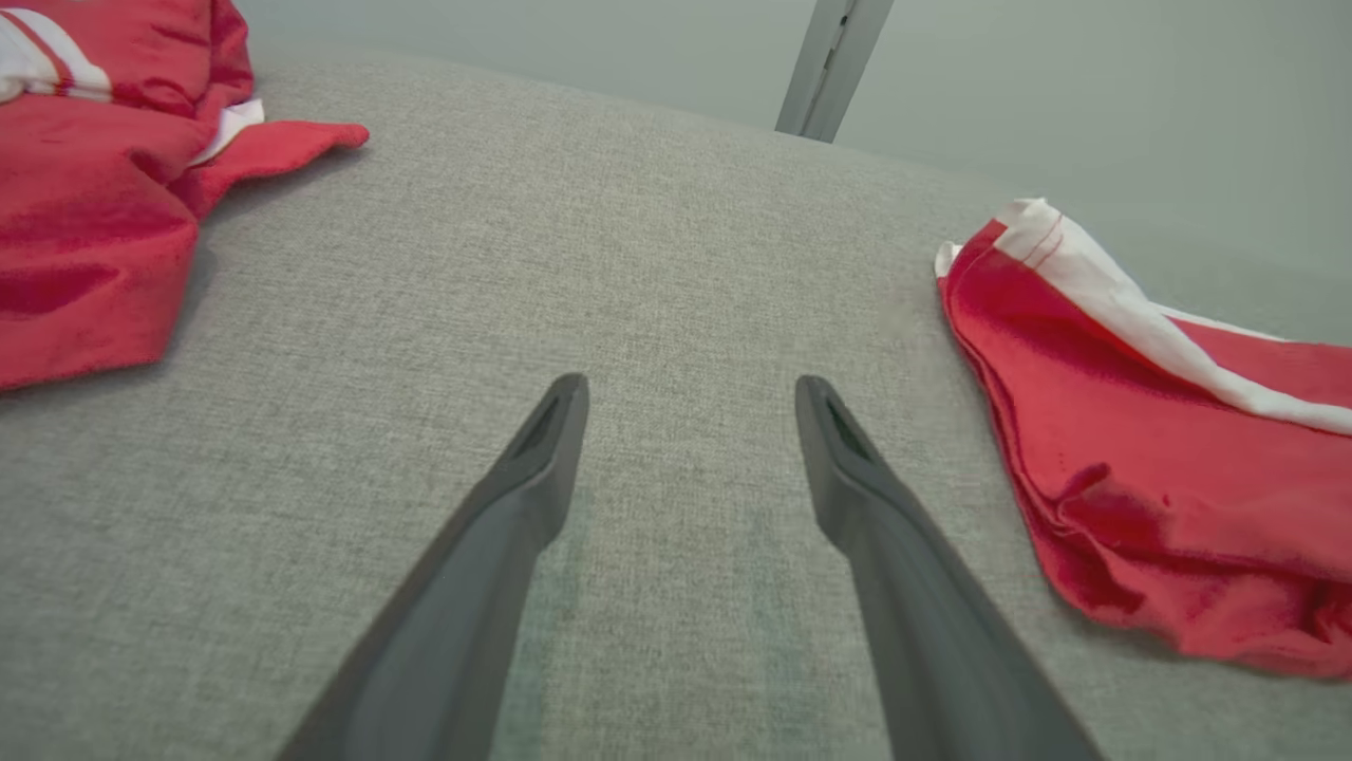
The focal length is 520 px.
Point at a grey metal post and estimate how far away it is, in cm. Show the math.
Pixel: (830, 65)
Opposite edges: (800, 53), (862, 75)
Span in the image = sqrt((862 - 800)^2 + (75 - 53)^2) = 66 px
Actual span: about 7.4 cm
Distance from the camera = focal length * actual span / span in the image = 520 * 7.4 / 66 = 58.3 cm
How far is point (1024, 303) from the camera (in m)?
0.186
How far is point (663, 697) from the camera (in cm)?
10.5
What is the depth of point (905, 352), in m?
0.185
